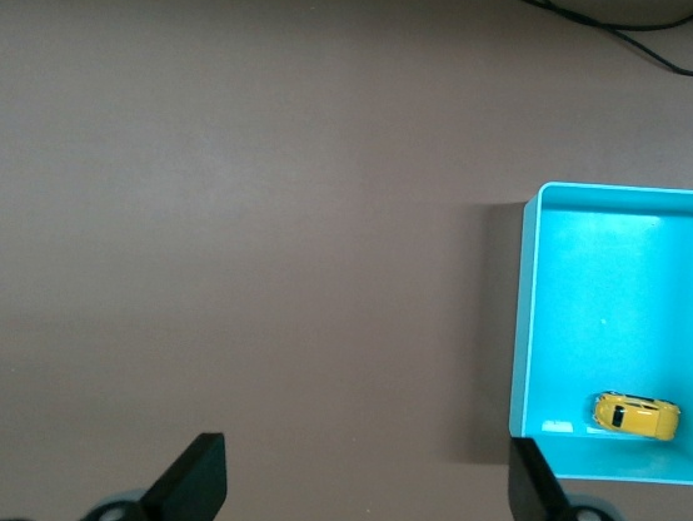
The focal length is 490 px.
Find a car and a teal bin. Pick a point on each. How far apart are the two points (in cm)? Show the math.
Car: pixel (632, 413), depth: about 59.1 cm
Teal bin: pixel (638, 276), depth: about 62.0 cm
Gap across the image: about 17.0 cm
Depth gap = 62.0 - 59.1 = 2.9 cm
Straight-line distance = sqrt(gap across the image^2 + depth gap^2) = sqrt(17.0^2 + 2.9^2) = 17.2 cm
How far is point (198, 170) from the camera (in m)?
0.615
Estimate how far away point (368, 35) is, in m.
0.609
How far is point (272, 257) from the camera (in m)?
0.619
